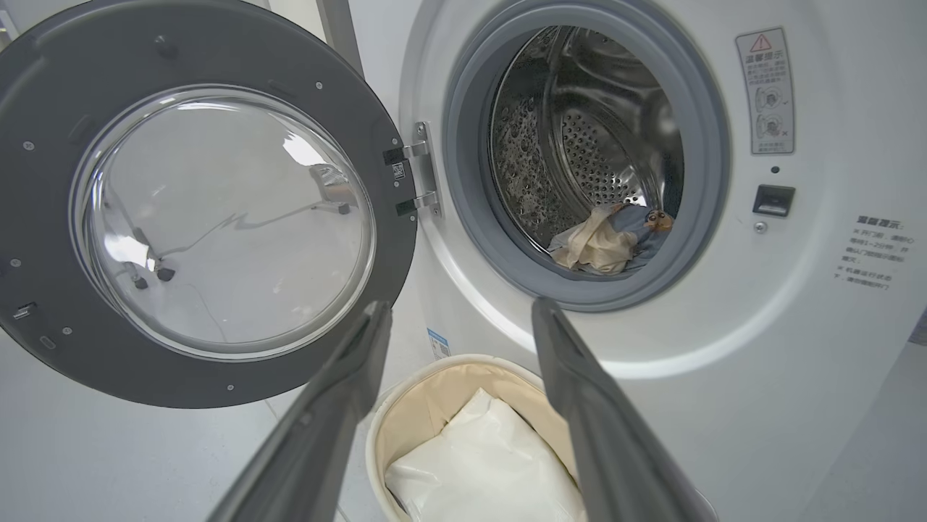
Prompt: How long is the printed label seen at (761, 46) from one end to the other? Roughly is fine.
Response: Best guess, 9 cm.

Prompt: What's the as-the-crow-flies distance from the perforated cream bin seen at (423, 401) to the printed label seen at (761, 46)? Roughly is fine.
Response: roughly 57 cm

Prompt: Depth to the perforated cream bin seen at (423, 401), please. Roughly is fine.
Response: That's 57 cm.

